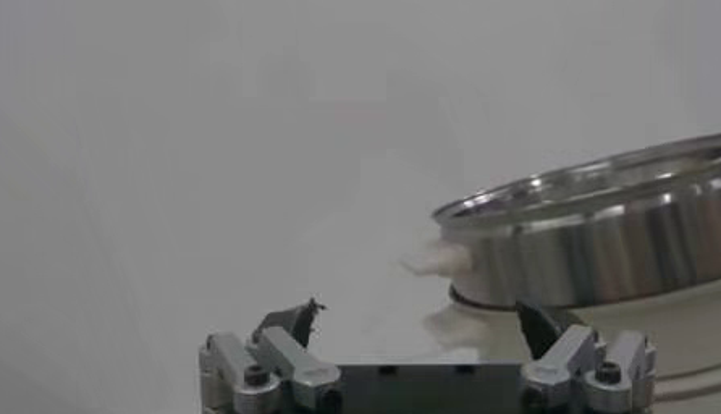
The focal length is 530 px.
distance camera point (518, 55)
Somewhere near 77.3 centimeters.

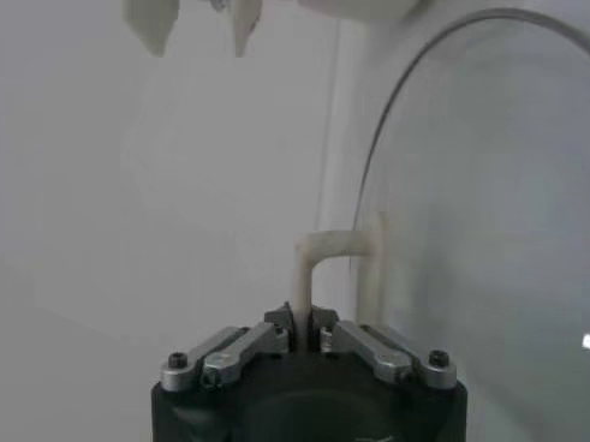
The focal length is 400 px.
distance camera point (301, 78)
Somewhere near 55.6 centimeters.

